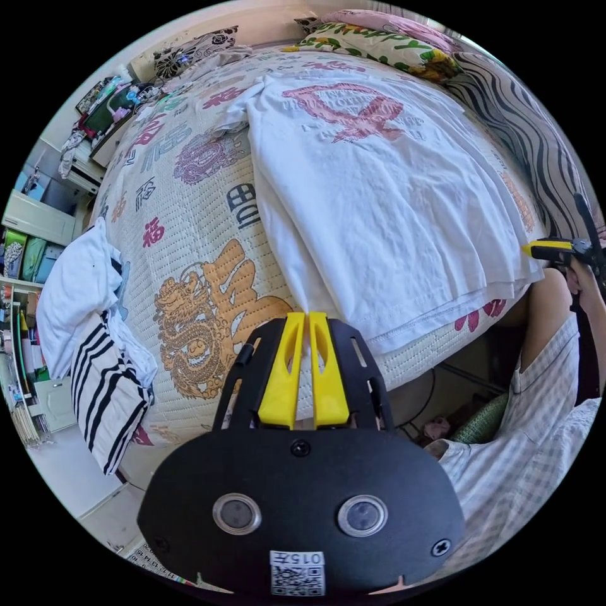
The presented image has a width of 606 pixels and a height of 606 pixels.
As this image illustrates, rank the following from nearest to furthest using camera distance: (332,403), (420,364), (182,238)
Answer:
(332,403) → (420,364) → (182,238)

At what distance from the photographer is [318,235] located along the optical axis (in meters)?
0.170

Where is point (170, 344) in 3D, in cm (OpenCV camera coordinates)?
(-18.6, 4.7, 19.9)

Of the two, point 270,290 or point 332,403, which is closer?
point 332,403

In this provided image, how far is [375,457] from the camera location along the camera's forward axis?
4.2 cm

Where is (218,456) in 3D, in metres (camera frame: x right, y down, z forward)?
(-0.028, 0.047, 0.041)

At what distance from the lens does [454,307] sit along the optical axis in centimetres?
18.1

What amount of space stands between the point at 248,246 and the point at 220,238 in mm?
44

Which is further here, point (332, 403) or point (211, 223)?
point (211, 223)

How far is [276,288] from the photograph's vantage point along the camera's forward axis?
19.6cm

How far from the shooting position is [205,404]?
0.585 ft

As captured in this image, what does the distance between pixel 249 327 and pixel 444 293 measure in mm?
244

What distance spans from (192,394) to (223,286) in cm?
14.1

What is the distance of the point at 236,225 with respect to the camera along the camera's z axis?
0.200m

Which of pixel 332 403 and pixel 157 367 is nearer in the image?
pixel 332 403

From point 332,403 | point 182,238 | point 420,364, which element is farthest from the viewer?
point 182,238

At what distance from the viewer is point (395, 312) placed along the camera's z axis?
0.179m

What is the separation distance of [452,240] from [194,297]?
0.355m

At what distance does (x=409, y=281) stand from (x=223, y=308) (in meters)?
0.221

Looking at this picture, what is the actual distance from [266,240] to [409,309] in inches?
7.22

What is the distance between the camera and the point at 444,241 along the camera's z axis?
185 mm

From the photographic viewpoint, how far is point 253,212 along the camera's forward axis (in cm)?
19.8

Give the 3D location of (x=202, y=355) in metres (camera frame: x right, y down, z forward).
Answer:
(-0.127, 0.055, 0.192)
